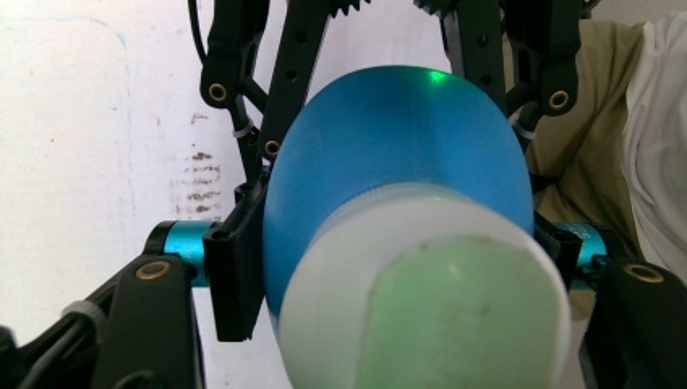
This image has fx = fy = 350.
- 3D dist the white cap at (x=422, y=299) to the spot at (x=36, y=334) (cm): 39.6
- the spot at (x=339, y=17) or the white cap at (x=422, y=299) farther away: spot at (x=339, y=17)
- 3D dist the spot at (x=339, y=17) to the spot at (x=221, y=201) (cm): 18.8
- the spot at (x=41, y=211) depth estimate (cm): 30.3
